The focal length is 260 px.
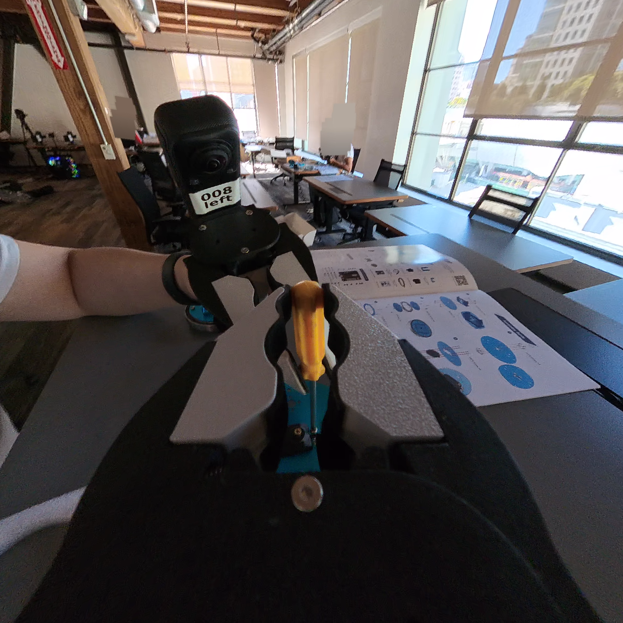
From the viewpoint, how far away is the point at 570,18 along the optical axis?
2.434 meters

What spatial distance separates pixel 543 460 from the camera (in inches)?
9.28

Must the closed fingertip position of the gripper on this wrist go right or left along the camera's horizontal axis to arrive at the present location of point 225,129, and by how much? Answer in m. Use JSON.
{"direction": "left", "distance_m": 0.047}

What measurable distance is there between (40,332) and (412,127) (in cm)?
559.7

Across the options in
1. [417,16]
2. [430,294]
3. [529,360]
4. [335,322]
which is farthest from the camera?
[417,16]

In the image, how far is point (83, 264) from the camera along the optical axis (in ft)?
1.128

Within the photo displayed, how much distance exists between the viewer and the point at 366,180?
3.283 metres

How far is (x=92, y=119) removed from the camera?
96.64 inches

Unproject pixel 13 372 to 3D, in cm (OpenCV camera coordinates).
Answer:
(-192.1, 39.0, 168.5)

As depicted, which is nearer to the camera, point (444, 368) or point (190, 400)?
point (190, 400)

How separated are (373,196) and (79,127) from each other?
2.869 meters

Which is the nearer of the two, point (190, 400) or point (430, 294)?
point (190, 400)

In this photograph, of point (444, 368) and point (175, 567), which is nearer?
point (175, 567)

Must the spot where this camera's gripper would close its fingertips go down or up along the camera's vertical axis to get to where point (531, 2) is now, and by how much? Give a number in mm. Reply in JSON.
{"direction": "up", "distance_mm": 3130}

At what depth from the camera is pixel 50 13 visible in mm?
2042

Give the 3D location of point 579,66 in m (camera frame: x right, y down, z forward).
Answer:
(2.506, -2.290, 2.445)

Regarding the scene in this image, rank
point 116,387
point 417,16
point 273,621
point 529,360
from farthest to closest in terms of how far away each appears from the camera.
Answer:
point 417,16
point 529,360
point 116,387
point 273,621

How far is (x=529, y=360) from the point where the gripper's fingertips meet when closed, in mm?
340

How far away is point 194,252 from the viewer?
0.199 meters

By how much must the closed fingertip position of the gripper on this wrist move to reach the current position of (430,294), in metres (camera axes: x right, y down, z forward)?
(0.206, -0.017, 0.298)

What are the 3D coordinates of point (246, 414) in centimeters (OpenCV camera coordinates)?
(-1.7, 2.7, 6.9)

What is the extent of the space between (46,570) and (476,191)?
4.676 m

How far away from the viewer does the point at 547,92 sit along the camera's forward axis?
2687 millimetres

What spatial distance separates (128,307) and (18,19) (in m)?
8.886

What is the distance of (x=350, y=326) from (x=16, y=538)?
281mm

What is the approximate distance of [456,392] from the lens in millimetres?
75

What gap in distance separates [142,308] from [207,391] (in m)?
0.350
